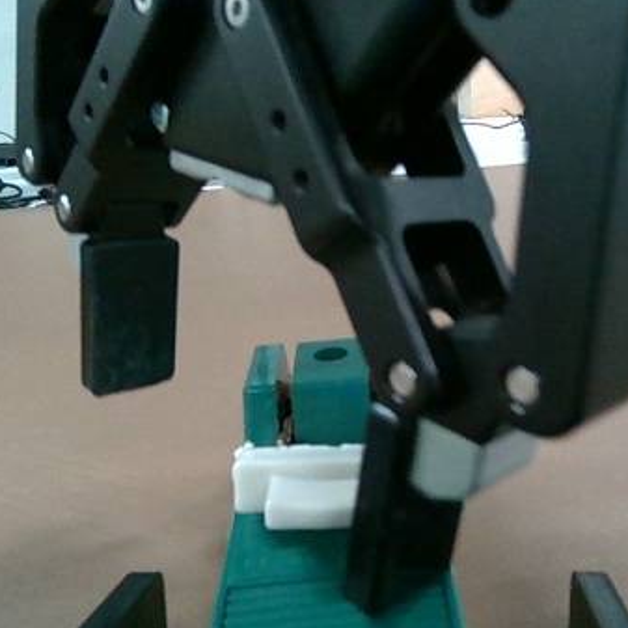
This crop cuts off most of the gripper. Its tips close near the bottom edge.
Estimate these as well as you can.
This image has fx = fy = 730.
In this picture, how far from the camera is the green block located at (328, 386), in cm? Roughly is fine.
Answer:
Close to 17cm.
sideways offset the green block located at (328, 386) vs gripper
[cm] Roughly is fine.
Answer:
Roughly 1cm to the left for the green block located at (328, 386).
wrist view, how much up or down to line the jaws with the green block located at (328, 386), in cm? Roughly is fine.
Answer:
5cm up.
